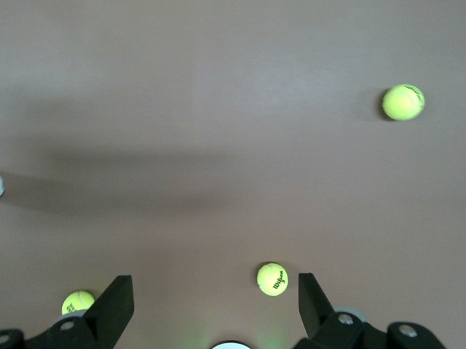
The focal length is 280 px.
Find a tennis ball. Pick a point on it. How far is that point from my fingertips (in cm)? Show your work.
Where the fingertips would meet: at (216, 278), depth: about 16.4 cm
Tennis ball: at (403, 101), depth: about 52.2 cm
Forward = object depth - fingertip depth = 52.2 - 16.4 = 35.8 cm
Right of the fingertips: about 32.7 cm
Down from the fingertips: about -19.9 cm
Distance = sqrt(forward^2 + right^2 + down^2) = sqrt(35.8^2 + 32.7^2 + (-19.9)^2) = 52.4 cm
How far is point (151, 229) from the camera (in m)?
0.651
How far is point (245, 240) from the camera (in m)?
0.649
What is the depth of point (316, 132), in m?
0.592
